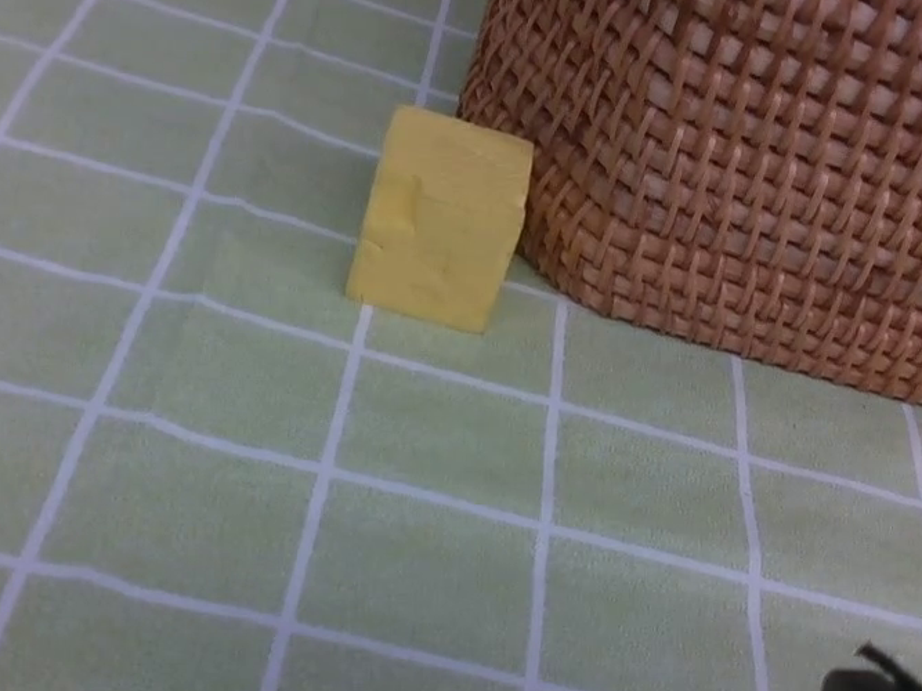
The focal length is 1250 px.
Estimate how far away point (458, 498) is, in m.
0.256
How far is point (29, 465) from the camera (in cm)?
23.3
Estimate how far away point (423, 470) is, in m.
0.259
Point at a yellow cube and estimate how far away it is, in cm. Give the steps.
Position in the image: (452, 173)
Opposite edges: (416, 317), (469, 123)
Size in the image = √((469 − 416)² + (317 − 123)²) = 201 px
Physical size ≈ 4.6 cm
Distance = focal length × physical size / size in the image = 1250 × 4.6 / 201 = 28.6 cm
